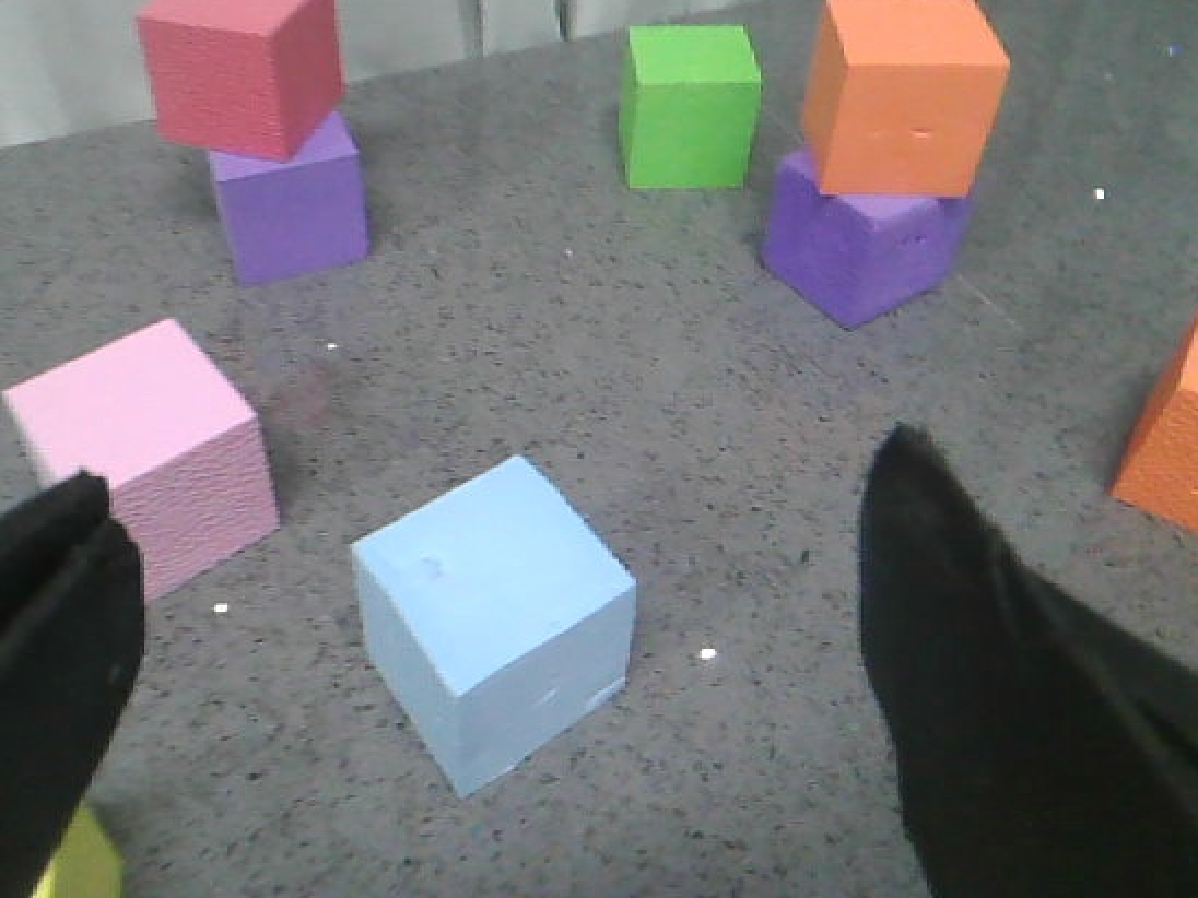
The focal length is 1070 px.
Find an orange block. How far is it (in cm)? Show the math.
Location: (910, 68)
Edges: (808, 92), (1000, 96)
Span in pixels = √((1000 − 808)² + (96 − 92)²) = 192 px
Physical span ≈ 7.5 cm
Depth = focal length × physical span ÷ span in pixels = 1070 × 7.5 ÷ 192 = 41.8 cm
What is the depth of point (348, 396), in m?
0.437
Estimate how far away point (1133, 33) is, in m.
0.677
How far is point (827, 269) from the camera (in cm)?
46.2
